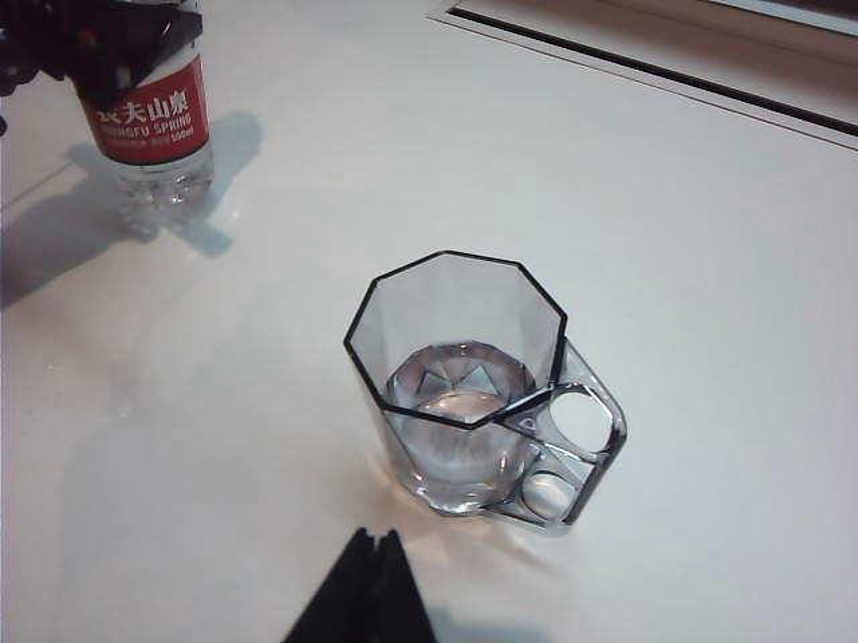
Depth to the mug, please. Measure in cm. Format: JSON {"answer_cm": 27.8}
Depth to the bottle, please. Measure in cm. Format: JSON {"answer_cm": 33.3}
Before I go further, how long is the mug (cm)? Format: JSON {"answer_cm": 12.7}
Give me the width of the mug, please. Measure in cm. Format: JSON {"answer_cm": 7.8}
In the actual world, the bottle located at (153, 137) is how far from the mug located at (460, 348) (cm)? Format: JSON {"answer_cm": 20.7}
